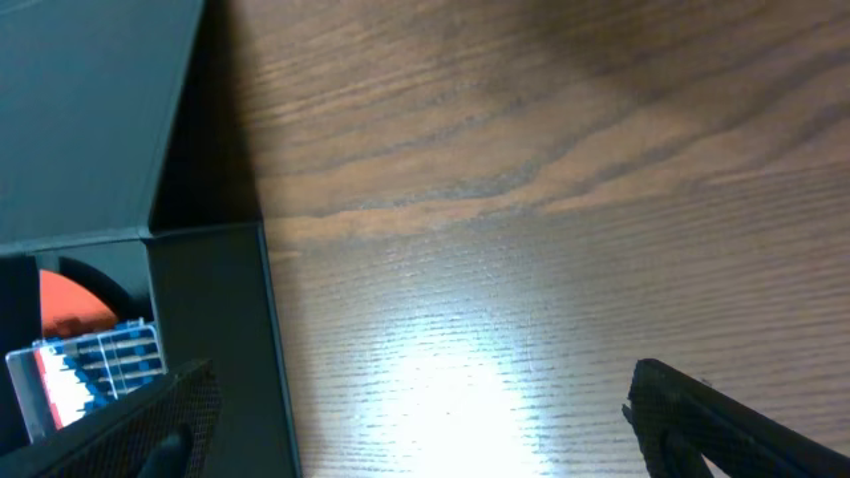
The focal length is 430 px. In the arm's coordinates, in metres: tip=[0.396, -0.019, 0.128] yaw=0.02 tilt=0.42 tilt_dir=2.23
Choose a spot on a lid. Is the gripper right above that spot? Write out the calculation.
Lid: at (96, 53)
Going straight down, the gripper lands at: (490, 279)
Gap right in the picture: about -0.229 m
Gap up in the picture: about 0.126 m
Picture right, in the arm's axes = (cos(yaw), sin(yaw)) = (cos(0.02), sin(0.02)) = (1.000, 0.020)
Picture up, in the arm's axes = (-sin(yaw), cos(yaw)) = (-0.020, 1.000)
Move = gap right * picture right + gap up * picture up = -0.229 * (1.000, 0.020) + 0.126 * (-0.020, 1.000) = (-0.232, 0.121) m
Target = tip + move = (0.396, -0.019) + (-0.232, 0.121) = (0.164, 0.102) m
Distance to move = sqrt((-0.232)^2 + 0.121^2) = 0.262 m
Lined up (within 0.02 m)? 0.262 >= 0.02, so no
